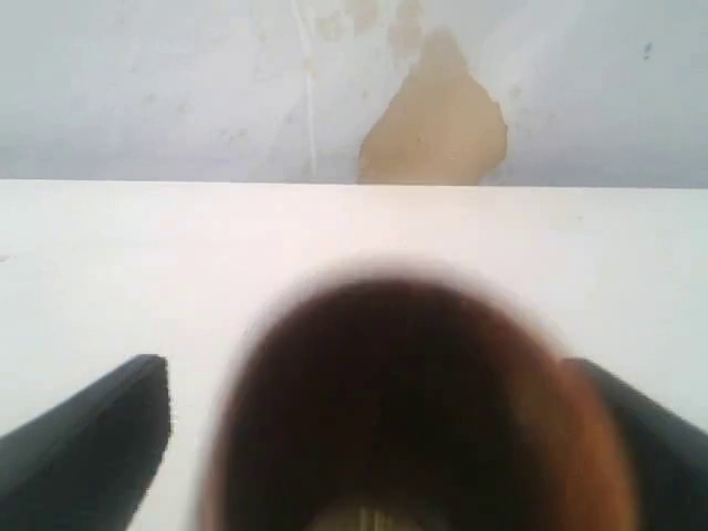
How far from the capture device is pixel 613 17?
393 mm

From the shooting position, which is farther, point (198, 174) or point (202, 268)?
point (198, 174)

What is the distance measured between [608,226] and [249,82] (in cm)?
27.2

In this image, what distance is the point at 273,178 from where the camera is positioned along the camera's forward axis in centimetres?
43.1

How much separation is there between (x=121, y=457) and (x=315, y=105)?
33.6cm

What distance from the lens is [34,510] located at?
73mm

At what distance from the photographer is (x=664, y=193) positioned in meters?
0.44

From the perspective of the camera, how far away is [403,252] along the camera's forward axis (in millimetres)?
329

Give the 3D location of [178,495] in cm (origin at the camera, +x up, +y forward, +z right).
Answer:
(-8.2, 17.8, -5.6)

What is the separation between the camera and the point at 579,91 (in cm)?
42.0

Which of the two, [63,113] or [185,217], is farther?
[63,113]

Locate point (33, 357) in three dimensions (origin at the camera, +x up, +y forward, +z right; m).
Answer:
(-0.049, 0.230, -0.133)

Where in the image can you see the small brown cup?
(409, 419)

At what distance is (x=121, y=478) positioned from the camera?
9.8cm

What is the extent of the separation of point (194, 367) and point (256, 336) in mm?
31

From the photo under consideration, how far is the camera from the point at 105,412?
0.09 meters

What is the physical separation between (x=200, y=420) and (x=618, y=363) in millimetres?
184

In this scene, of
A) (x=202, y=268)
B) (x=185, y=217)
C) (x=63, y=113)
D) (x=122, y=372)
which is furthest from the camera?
(x=63, y=113)
